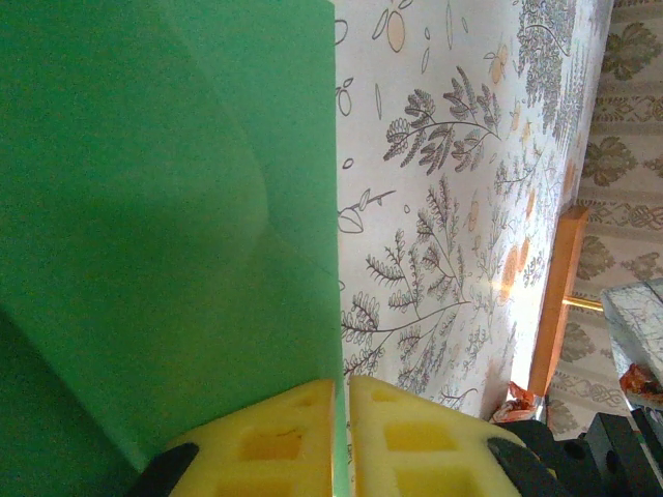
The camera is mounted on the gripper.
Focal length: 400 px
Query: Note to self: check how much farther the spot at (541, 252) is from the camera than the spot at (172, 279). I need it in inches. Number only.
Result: 11.9
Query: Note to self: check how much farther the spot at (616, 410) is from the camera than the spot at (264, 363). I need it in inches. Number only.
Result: 21.0
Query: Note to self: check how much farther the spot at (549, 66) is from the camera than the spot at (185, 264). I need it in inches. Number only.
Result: 7.6
